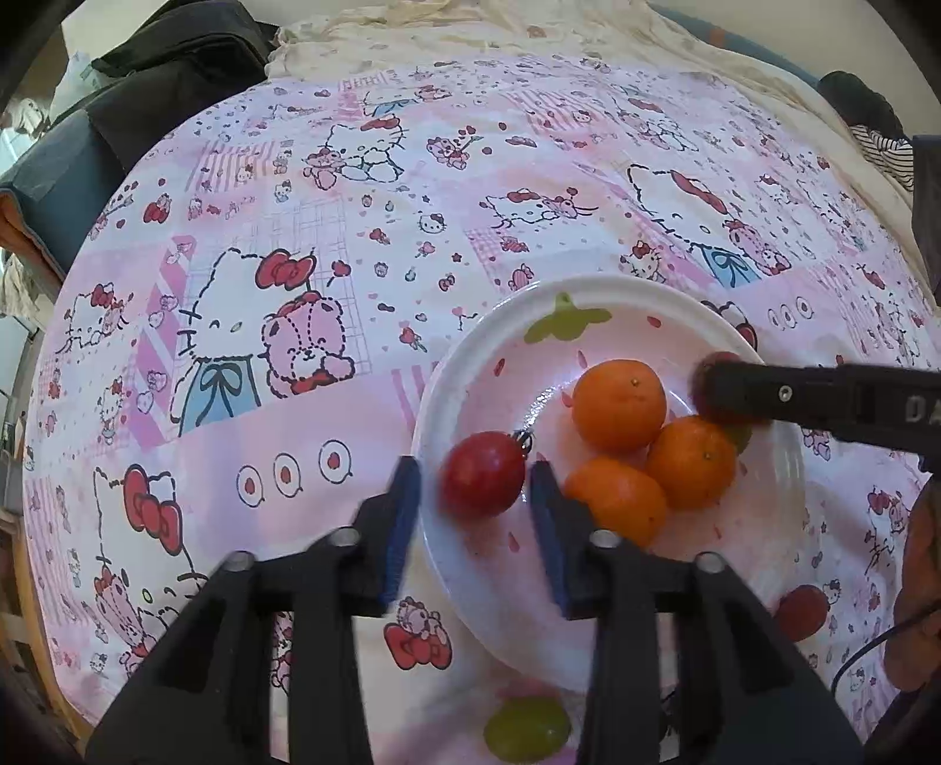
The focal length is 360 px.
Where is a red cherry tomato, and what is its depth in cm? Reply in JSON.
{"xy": [484, 474], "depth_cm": 10.4}
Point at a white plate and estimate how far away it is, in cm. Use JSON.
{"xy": [465, 365], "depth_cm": 15.6}
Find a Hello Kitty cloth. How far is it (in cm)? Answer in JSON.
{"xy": [294, 295], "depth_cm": 17.5}
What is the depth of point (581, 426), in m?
0.15
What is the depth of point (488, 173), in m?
0.25
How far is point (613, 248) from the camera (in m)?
0.20
